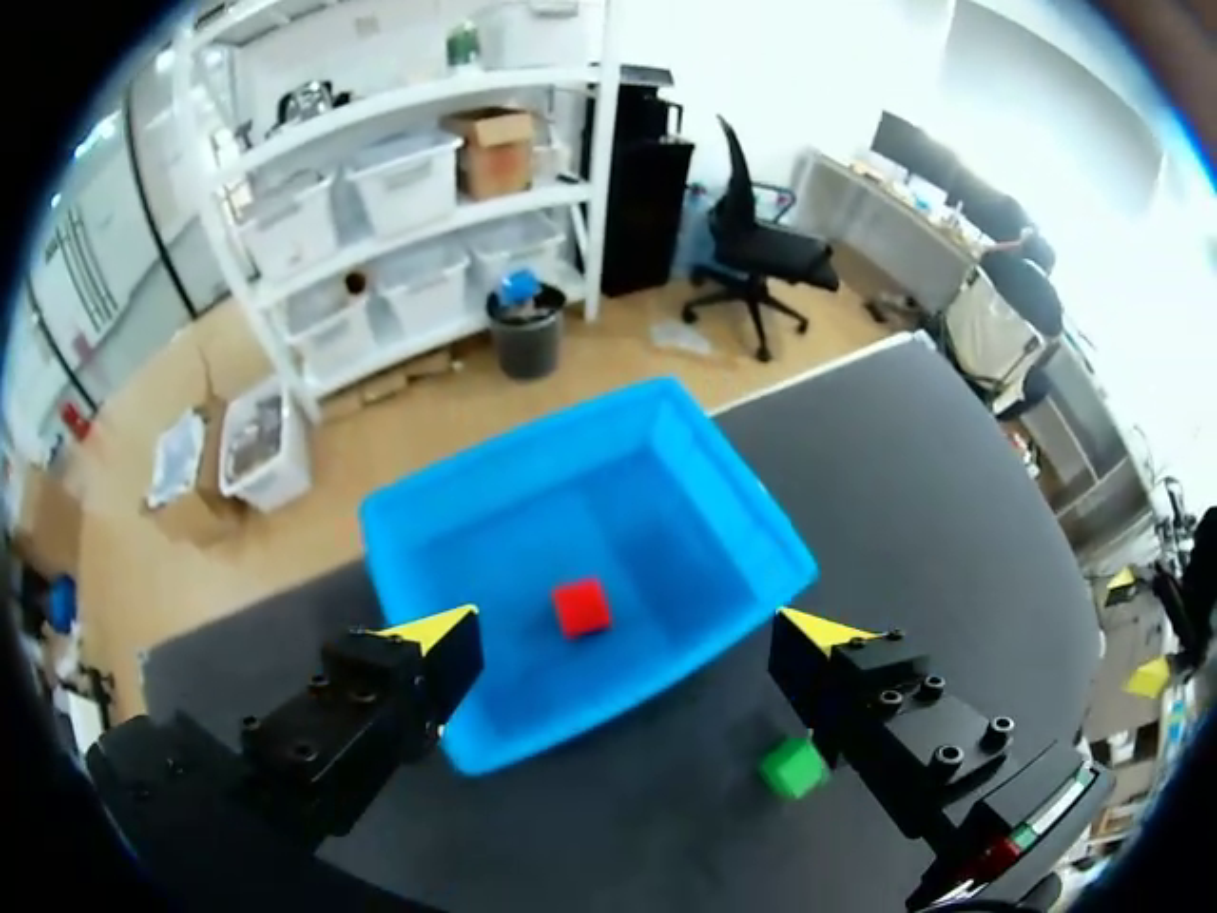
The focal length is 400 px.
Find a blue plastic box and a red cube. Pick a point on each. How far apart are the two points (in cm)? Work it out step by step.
Blue plastic box: pixel (628, 459), depth ≈ 31.9 cm
Red cube: pixel (584, 605), depth ≈ 22.9 cm
Difference in the image plane ≈ 9.2 cm
Depth difference = 31.9 − 22.9 = 9.0 cm
Distance = √(difference in the image plane² + depth difference²) = √(9.2² + 9.0²) = 12.9 cm
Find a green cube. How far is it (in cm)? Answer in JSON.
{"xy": [793, 767], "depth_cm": 18.5}
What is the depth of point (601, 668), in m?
0.237
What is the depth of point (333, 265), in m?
0.749
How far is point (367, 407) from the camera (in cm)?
118.9
